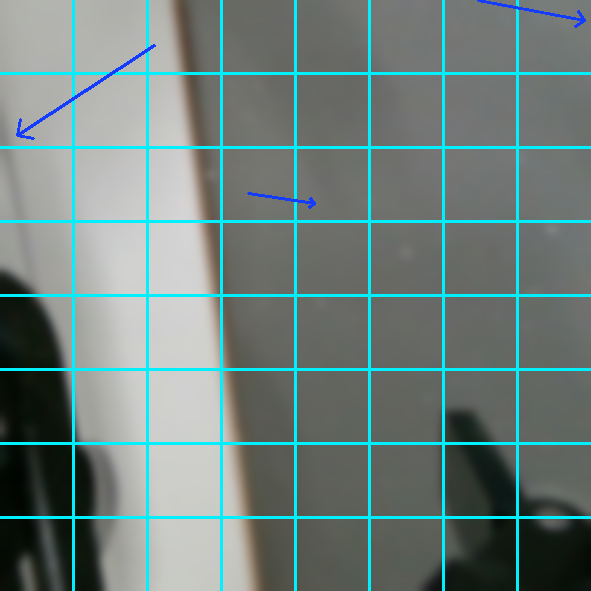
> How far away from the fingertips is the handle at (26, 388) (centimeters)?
approx. 6.2 centimeters
